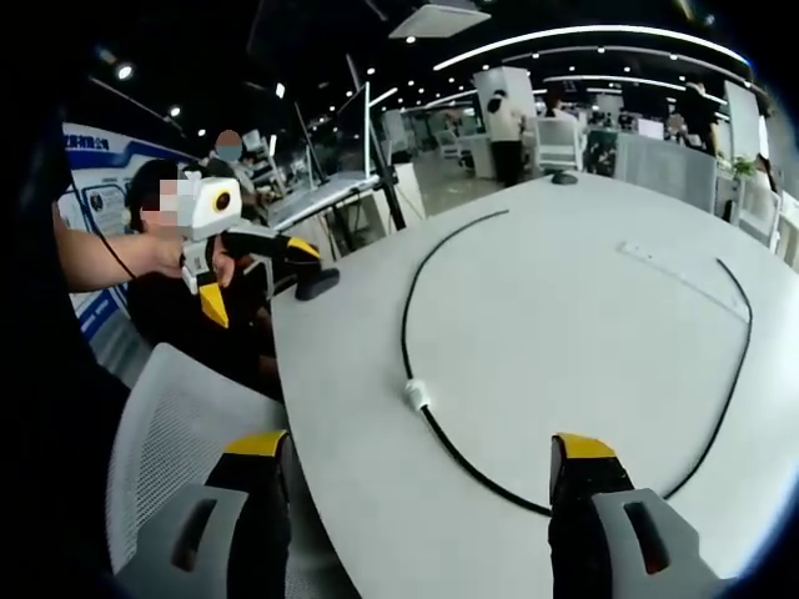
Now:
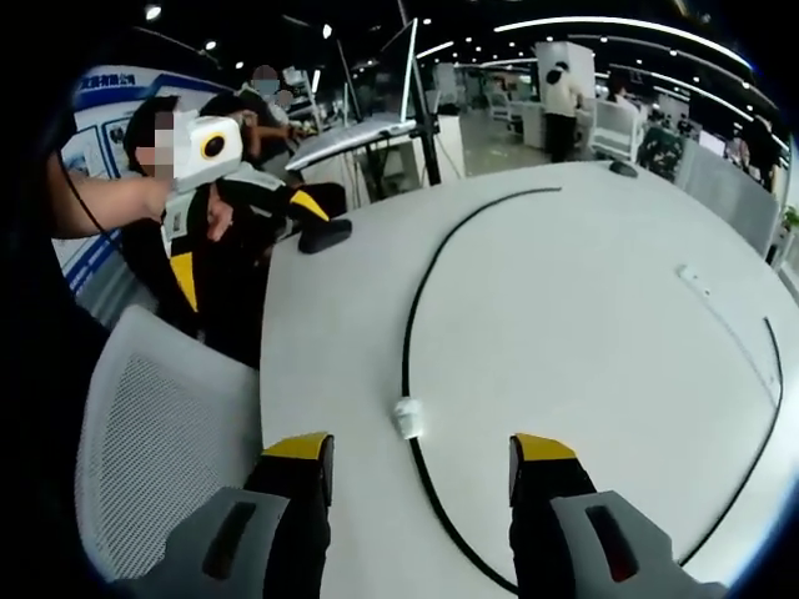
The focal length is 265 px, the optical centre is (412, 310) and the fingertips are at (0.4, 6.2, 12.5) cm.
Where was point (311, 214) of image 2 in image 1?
[309, 255]
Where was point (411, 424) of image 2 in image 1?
[420, 398]
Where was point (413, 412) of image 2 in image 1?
[419, 388]
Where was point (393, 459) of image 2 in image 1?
[410, 427]
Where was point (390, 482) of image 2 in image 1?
[412, 444]
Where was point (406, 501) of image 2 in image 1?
[425, 453]
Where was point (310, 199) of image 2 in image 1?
[305, 243]
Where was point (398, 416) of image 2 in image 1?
[408, 393]
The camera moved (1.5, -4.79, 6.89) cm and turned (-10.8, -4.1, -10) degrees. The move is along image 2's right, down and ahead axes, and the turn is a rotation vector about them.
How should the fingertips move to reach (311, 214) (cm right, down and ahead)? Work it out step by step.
Same point in image 1: (309, 255)
Lens distortion: too large to triangulate
Depth by eye ≈ 24.1 cm
Right of the camera ≈ -10.2 cm
Down from the camera ≈ -9.7 cm
Offset = (right, down, depth) - fingertips = (-10.2, -9.7, 24.1) - (0.4, 6.2, 12.5) = (-10.6, -15.9, 11.6) cm
Is that point where the fingertips would close? no
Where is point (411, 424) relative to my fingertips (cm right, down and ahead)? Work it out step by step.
Same point in image 1: (420, 398)
Lens distortion: small
With the camera's turn undone = (420, 398) rotated by (10.8, 4.1, 10) degrees = (428, 347)
Disparity in y = 347 - 424 = -77 px
Pixels from centre = 347 - 310 = 37 px
Depth = (focal length · move down - pixels from centre · move ahead) / disparity = (265 · (-4.79) - 37 · 6.89) / (-77) = (-1269.35 - 254.93) / (-77) = -1524.28 / (-77) = 19.8 cm
Right of the camera ≈ -0.1 cm
Down from the camera ≈ 9.1 cm
Offset = (right, down, depth) - fingertips = (-0.1, 9.1, 19.8) - (0.4, 6.2, 12.5) = (-0.5, 2.9, 7.3) cm
Is that point where the fingertips would close? no
